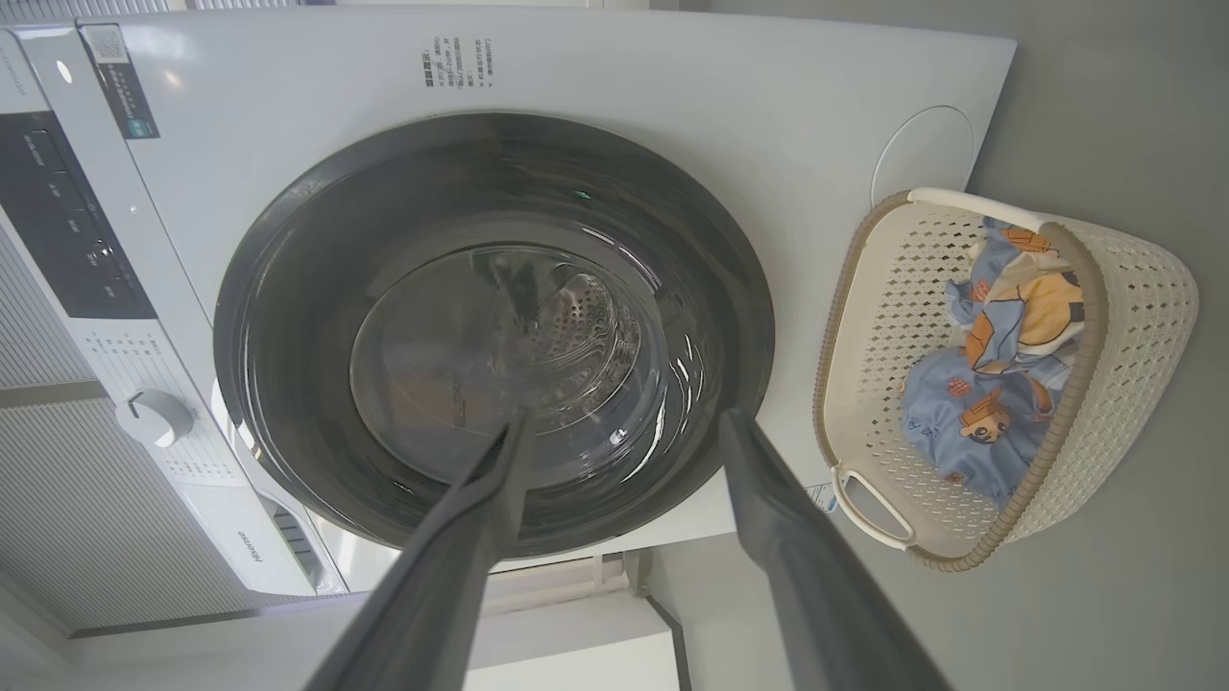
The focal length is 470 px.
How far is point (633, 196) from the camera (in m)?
0.335
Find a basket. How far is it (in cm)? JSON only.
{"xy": [1132, 317], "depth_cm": 25.9}
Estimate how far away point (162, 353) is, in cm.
37.5
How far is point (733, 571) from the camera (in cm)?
116.5
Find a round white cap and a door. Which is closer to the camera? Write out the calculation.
Round white cap: pixel (922, 154), depth ≈ 40.6 cm
Door: pixel (287, 288), depth ≈ 32.9 cm
Depths: 32.9 < 40.6
Closer: door
